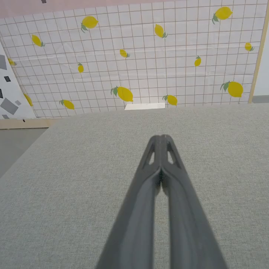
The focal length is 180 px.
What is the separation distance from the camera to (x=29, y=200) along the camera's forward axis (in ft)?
0.99

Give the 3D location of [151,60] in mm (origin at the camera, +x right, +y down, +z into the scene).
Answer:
(84, -363, 874)

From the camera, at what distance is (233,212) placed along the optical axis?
8.72 inches

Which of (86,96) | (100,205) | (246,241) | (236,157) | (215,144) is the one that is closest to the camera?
(246,241)

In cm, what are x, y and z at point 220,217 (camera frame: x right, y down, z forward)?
(10.8, 10.4, 22.0)

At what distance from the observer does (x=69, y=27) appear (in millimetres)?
841

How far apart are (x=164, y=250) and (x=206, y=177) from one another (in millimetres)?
118

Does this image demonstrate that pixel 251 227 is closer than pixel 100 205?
Yes

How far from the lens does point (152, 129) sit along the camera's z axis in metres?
0.40

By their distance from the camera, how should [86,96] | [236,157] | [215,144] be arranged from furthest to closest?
[86,96] → [215,144] → [236,157]

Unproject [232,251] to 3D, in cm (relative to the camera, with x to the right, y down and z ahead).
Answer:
(10.8, 13.0, 19.2)

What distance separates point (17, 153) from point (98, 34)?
76.2 cm

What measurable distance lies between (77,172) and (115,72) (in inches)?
28.16

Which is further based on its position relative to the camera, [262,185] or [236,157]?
[236,157]

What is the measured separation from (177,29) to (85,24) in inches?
16.33

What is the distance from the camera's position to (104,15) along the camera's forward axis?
79.0cm

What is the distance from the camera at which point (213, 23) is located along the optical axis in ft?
2.44

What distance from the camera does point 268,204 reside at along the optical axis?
22.0 cm

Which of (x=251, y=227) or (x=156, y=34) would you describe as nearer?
(x=251, y=227)

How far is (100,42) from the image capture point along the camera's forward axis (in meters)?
0.86

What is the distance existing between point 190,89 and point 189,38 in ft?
0.80

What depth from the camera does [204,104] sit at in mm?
964

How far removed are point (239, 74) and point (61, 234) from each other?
3.155 feet
